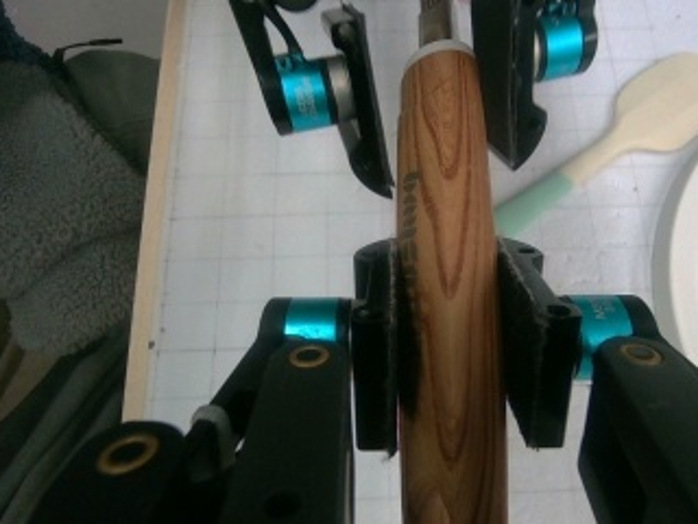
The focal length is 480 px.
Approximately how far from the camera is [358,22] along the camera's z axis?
98mm

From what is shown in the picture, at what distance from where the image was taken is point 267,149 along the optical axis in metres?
0.227

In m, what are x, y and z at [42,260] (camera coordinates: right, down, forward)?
(-0.141, -0.001, 0.234)

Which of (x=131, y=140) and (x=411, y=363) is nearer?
(x=411, y=363)

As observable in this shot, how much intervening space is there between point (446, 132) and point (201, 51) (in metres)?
0.201

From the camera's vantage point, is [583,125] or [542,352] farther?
[583,125]

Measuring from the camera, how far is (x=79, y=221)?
23.8cm

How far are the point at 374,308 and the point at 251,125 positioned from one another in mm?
182

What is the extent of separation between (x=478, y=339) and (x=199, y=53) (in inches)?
9.01

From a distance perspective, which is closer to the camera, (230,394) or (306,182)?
(230,394)

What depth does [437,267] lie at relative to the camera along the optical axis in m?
0.077

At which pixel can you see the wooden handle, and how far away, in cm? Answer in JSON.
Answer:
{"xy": [452, 328], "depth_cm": 7.3}

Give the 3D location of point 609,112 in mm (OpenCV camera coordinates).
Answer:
(127, -73, 218)

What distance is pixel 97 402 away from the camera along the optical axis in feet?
1.018

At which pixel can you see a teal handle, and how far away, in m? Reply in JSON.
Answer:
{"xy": [537, 204], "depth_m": 0.202}

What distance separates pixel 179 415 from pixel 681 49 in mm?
293

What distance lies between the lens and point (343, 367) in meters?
0.064

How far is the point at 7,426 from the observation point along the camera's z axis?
28.6cm

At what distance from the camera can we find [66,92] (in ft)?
1.007
